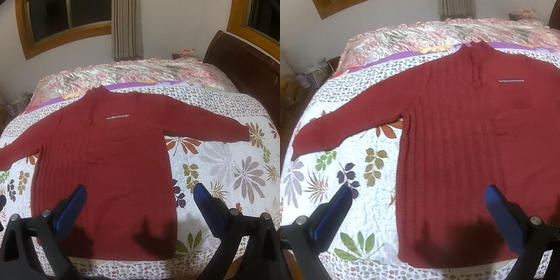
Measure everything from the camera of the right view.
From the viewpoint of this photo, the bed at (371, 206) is 12.9 in away.
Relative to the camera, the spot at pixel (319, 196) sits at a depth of 14.1 in.
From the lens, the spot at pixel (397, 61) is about 20.5 in away.
